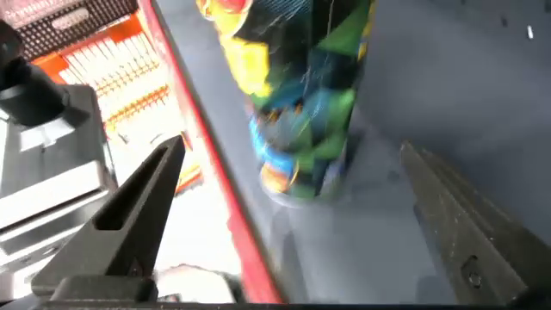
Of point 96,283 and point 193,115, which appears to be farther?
point 193,115

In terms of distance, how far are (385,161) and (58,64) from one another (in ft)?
2.39

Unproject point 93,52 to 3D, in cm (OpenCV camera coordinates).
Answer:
(-42.7, -23.7, 66.6)

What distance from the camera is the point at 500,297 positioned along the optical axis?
6.7 centimetres

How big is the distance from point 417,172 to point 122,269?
10.0cm

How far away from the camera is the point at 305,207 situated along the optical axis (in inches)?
8.37

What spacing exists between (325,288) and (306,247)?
2.8 centimetres

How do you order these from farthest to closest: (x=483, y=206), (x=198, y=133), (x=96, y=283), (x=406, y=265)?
1. (x=198, y=133)
2. (x=406, y=265)
3. (x=483, y=206)
4. (x=96, y=283)

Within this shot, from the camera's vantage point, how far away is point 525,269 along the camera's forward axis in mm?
64

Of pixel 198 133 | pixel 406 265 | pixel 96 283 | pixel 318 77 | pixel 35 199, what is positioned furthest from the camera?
pixel 35 199

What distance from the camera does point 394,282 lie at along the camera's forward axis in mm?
178

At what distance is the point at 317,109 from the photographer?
12.9 cm

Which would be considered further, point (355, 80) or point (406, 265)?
point (406, 265)

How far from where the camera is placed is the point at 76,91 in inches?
19.16

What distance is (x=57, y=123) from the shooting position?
17.48 inches

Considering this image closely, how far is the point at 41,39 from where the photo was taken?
1.938 feet

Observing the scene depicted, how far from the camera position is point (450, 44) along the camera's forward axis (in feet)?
0.97

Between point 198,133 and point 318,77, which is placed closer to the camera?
point 318,77

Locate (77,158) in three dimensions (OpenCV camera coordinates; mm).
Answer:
(-290, 8, 416)

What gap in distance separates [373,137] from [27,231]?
1.416 feet

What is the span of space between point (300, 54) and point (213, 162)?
159mm

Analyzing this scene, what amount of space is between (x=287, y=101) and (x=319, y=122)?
2.4 cm

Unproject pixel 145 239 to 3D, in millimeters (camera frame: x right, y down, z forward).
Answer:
(-38, 26, 84)
